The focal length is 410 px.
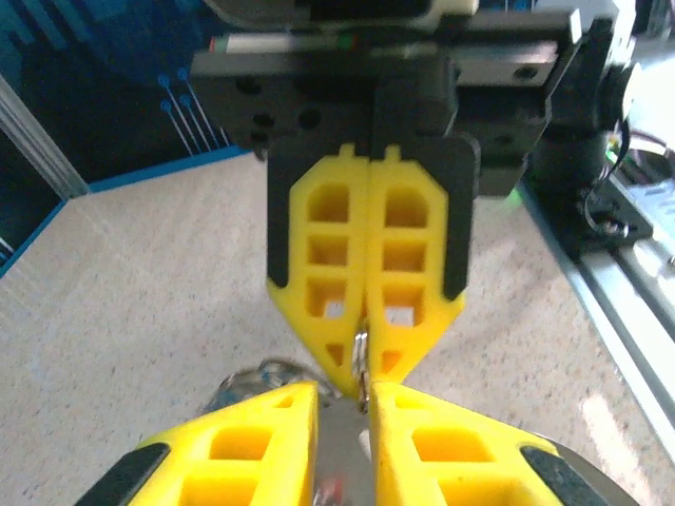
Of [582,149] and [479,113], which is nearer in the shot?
[479,113]

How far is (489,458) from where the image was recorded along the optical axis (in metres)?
0.06

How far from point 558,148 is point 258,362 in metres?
0.32

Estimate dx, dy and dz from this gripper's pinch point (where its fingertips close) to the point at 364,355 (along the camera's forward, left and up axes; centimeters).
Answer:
(1.0, -0.5, 0.8)

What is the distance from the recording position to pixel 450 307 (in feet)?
0.33

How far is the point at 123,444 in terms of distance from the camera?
1.079ft

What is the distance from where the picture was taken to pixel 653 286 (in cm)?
30.4

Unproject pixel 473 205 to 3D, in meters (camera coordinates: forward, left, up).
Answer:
(0.097, -0.032, 0.011)

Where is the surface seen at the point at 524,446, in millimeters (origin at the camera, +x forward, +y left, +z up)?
(64, -29, -31)

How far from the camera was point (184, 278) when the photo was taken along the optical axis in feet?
1.54

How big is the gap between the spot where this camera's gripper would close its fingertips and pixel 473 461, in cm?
3.4

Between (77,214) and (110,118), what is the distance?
175 mm

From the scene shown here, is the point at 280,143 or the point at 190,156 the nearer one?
the point at 280,143

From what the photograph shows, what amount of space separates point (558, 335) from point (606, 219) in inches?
5.00

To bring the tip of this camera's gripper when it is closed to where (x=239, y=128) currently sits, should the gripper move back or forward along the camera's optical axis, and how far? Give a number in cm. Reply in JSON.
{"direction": "forward", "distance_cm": 3.2}

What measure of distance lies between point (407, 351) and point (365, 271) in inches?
0.88

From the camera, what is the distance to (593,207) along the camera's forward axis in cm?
36.5

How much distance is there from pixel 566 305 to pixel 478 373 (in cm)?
9.1

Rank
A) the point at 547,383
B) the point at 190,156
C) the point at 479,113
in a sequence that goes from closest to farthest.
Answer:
the point at 479,113 → the point at 547,383 → the point at 190,156

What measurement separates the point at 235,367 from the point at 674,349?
12.80 inches

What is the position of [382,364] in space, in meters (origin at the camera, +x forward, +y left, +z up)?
(0.104, -0.011, -0.028)

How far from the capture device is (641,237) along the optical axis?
33.5cm

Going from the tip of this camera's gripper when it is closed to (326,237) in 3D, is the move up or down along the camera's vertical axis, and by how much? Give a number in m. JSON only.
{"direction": "up", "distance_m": 0.038}

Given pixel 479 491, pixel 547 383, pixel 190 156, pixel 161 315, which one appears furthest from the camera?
pixel 190 156

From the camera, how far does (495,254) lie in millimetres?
370

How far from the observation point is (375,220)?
0.10 m

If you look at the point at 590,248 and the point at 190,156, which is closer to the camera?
the point at 590,248
